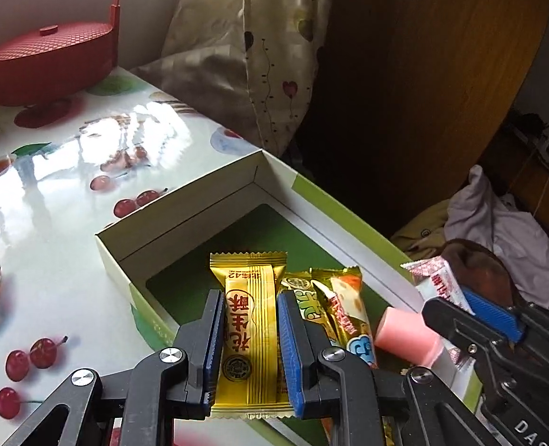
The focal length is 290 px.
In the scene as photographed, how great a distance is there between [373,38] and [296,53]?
1.003 ft

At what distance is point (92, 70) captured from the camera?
12.20 inches

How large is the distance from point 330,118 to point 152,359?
0.93 meters

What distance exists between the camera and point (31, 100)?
257 mm

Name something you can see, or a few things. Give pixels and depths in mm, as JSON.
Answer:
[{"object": "open green box", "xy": [198, 195], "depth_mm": 199}, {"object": "gold snack packet", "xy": [250, 333], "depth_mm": 111}, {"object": "red lidded basket", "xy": [51, 58], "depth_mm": 240}, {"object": "fruit-print table", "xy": [51, 201], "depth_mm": 182}, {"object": "curtain", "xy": [250, 24], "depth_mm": 501}]

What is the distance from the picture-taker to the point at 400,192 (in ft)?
2.94

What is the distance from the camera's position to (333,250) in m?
0.23

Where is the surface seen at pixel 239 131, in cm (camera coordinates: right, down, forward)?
(-7.2, -19.3, 59.2)

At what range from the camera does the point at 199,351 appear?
79 millimetres

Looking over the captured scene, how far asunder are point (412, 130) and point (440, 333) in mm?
789

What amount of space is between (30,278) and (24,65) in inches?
11.37

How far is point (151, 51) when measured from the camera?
568 mm

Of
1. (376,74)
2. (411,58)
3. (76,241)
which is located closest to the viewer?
(76,241)

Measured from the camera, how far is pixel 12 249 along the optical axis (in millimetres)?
145

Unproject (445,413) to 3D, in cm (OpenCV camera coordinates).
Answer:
(4.6, 4.9, 5.4)

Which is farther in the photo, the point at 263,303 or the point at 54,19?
the point at 54,19

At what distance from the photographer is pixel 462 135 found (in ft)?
2.28

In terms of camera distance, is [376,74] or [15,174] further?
[376,74]
